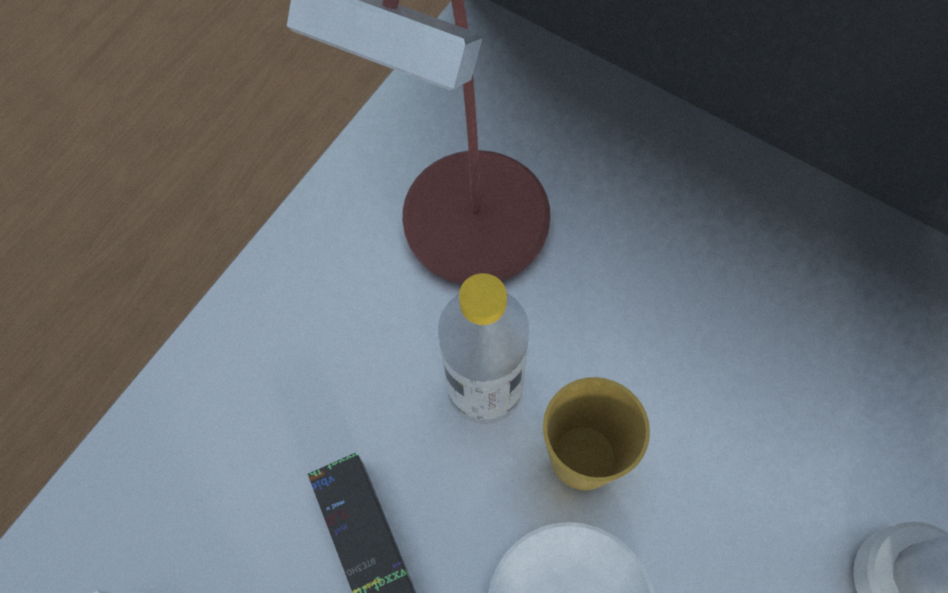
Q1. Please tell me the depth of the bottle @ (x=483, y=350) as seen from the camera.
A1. It's roughly 58.5 centimetres from the lens.

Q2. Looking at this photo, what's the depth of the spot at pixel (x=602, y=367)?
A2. Depth: 74.2 centimetres.

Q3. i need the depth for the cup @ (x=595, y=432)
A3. Roughly 71.7 centimetres.

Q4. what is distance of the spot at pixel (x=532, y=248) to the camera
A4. Maybe 76.6 centimetres.

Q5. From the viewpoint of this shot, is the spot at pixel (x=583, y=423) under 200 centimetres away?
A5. Yes.

